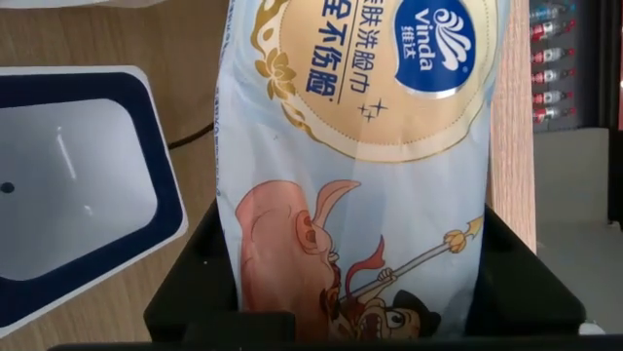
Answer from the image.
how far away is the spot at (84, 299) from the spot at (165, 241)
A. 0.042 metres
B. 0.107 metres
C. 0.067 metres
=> C
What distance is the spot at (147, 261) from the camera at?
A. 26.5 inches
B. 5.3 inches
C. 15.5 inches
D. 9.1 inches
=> D
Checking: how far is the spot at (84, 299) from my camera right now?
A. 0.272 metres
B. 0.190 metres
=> B
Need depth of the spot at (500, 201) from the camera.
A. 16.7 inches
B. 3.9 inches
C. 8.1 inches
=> C
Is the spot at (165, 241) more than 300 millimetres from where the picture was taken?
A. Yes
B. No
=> B
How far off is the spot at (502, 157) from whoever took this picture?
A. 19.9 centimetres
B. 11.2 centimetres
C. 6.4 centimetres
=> A
